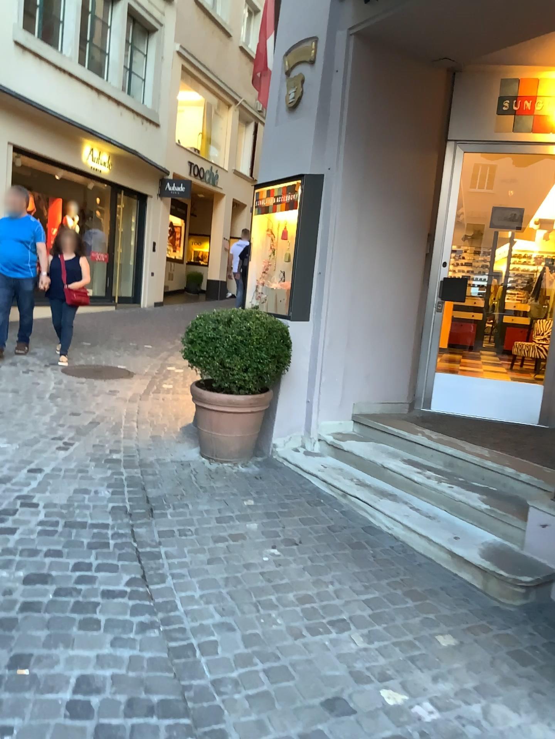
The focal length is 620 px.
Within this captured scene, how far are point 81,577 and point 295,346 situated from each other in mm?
2214

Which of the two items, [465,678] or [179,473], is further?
[179,473]

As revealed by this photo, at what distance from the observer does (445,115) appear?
14.9ft

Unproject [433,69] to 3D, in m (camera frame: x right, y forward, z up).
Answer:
(1.12, 4.39, 2.08)

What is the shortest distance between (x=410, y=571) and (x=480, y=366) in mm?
2466

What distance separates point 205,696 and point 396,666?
0.67 meters

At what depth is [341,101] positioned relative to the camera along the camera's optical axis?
4.01 m

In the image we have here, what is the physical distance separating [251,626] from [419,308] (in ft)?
9.92

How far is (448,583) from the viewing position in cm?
272

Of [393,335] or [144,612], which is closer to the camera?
[144,612]

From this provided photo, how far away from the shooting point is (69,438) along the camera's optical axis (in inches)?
163

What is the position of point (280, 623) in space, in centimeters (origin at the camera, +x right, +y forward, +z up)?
(1, 230, -98)

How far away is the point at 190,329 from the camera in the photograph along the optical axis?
399cm

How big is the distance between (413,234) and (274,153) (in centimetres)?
117

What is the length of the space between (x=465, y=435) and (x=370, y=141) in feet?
6.74

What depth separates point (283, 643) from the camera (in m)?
2.18

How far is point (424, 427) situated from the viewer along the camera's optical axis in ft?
13.8

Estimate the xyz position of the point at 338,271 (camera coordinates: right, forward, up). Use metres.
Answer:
(0.42, 4.15, 0.61)

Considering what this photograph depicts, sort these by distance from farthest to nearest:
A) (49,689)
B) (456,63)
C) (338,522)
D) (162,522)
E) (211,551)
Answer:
(456,63)
(338,522)
(162,522)
(211,551)
(49,689)

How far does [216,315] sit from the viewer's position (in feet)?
13.2

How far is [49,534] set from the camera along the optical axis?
2.79 meters

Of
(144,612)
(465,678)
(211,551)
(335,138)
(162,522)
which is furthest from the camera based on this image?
(335,138)

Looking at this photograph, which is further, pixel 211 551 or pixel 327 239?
pixel 327 239
